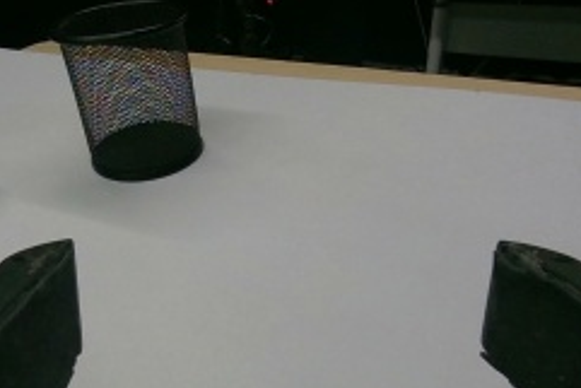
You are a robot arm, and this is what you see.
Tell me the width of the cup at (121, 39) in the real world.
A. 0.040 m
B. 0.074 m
B

